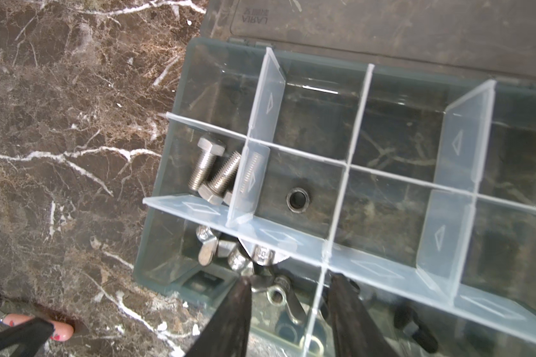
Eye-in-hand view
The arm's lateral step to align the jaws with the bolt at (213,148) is 69 mm to the left.
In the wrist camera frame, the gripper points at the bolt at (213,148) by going up.
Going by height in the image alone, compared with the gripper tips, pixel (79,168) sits higher.
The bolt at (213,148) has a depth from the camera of 198 mm.
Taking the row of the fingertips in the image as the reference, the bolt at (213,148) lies above it.
